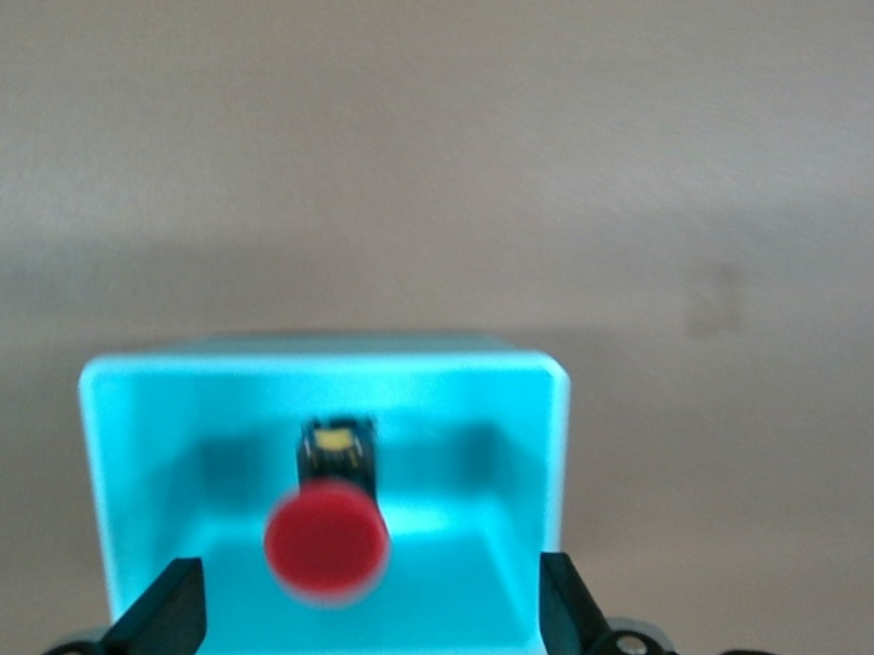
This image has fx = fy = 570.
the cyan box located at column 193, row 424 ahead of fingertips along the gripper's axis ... 0.07 m
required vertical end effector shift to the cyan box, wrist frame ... up: 0.03 m
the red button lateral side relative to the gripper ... left
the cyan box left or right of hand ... left
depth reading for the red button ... 0.17 m
